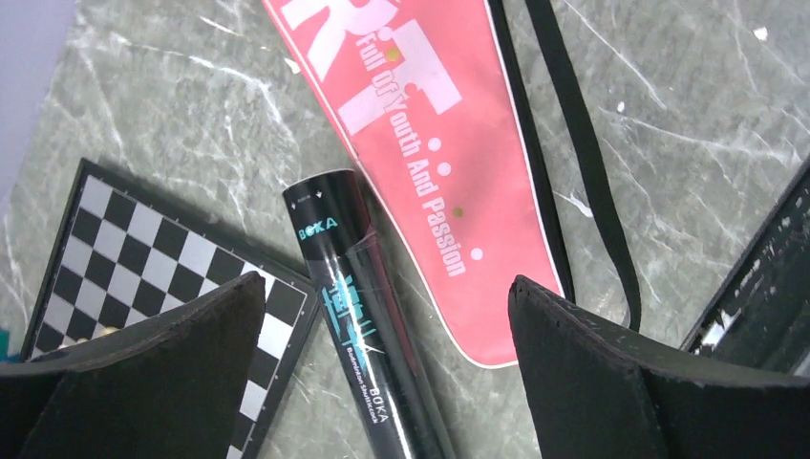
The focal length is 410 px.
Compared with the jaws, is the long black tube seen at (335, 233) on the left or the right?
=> left
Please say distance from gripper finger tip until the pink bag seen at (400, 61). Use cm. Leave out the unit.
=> 26.7
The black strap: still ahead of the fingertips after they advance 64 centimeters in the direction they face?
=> No.
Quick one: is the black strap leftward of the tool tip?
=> No.
